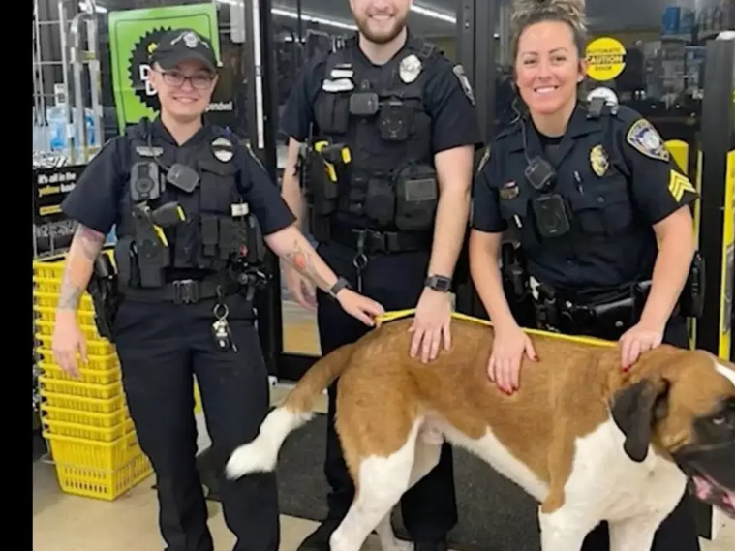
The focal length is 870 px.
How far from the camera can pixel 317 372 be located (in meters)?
2.64

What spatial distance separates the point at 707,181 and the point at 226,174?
163 cm

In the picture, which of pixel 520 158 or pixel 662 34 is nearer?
pixel 520 158

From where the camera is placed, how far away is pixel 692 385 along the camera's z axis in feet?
6.24

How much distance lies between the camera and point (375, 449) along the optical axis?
2.46m

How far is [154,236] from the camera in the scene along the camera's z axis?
2.49 metres

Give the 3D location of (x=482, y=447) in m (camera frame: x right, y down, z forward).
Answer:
(0.32, 0.49, 2.43)

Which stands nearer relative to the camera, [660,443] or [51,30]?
[660,443]

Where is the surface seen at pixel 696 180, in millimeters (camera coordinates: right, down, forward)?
(1269, -367, 3285)

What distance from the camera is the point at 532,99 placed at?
2.21 m

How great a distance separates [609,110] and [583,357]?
2.13 ft

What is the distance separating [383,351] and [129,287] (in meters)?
0.76

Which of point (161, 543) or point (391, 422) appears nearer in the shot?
point (391, 422)

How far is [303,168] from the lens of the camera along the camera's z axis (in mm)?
2841

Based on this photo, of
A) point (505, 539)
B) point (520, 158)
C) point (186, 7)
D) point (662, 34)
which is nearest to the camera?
point (520, 158)

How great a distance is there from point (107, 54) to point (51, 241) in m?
1.69

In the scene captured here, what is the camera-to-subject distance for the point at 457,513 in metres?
3.18

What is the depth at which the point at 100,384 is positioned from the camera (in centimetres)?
353

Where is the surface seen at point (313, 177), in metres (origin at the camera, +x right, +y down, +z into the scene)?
(-0.17, -0.31, 2.78)

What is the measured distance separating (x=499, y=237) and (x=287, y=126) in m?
0.85

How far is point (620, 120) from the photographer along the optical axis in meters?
2.24

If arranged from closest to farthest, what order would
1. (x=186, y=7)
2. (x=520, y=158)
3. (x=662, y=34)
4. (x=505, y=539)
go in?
(x=520, y=158) < (x=505, y=539) < (x=662, y=34) < (x=186, y=7)

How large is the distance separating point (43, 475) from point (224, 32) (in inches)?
99.5
